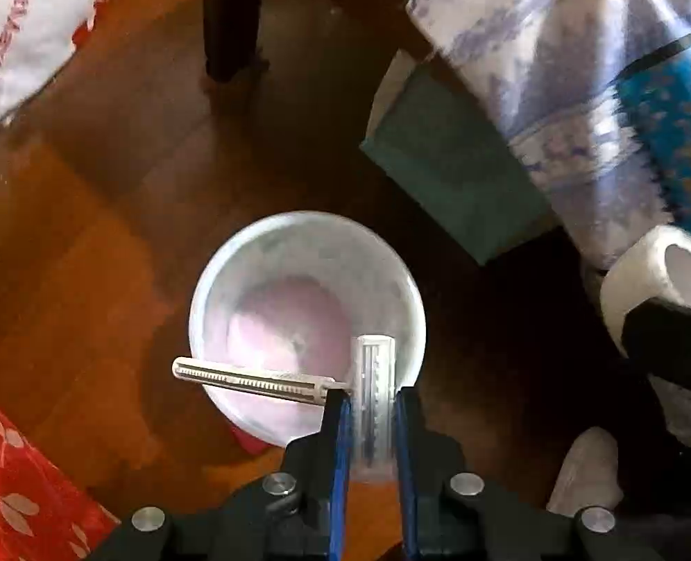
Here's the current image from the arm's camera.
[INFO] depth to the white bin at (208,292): 12.1 inches
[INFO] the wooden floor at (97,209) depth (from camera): 18.9 inches
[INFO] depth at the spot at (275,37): 23.1 inches
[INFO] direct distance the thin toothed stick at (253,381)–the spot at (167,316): 15.5 inches
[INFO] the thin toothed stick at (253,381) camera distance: 5.2 inches
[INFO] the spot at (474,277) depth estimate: 22.8 inches
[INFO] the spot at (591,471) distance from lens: 21.1 inches
